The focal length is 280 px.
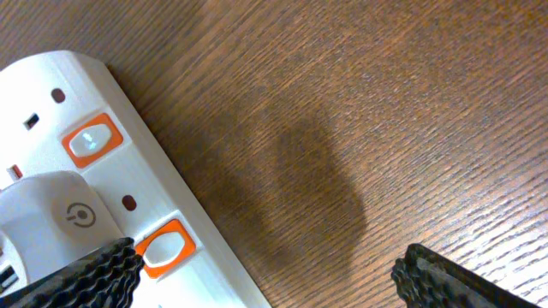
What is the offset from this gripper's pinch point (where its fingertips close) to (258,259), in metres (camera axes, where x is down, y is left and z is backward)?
(0.014, 0.006, -0.034)

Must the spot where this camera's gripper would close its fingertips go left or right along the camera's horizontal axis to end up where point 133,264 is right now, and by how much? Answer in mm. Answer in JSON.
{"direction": "left", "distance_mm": 46}

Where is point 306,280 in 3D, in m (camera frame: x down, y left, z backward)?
(0.057, -0.016, -0.124)

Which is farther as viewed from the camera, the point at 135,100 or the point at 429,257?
the point at 135,100

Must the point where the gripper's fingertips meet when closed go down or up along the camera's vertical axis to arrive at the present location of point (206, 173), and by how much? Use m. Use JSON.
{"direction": "up", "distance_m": 0.025}

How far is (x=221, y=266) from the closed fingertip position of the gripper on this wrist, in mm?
30

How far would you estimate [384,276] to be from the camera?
11.8cm

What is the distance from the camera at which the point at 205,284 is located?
109mm

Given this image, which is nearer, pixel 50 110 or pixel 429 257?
pixel 429 257

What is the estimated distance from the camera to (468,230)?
0.361 feet

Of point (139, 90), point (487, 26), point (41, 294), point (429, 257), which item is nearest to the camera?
point (41, 294)

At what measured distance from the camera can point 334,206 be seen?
120 millimetres

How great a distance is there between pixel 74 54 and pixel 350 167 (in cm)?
13.1

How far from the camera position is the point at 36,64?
11.8 cm

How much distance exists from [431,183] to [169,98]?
0.12 meters

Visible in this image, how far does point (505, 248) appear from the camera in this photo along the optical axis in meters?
0.11

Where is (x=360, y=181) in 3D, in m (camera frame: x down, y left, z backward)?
(0.012, -0.038, -0.118)

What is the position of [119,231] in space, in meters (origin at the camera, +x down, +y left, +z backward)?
(0.030, 0.059, -0.106)

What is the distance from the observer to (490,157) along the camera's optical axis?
10.7 centimetres

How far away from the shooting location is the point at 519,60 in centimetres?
10.4

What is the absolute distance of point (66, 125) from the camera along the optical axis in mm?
116

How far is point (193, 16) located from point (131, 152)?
0.07 meters

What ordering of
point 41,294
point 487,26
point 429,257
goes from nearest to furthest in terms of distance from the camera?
point 41,294
point 429,257
point 487,26

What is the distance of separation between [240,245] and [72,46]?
0.14 metres

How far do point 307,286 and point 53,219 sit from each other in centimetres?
10.0

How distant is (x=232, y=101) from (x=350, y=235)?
7.9cm
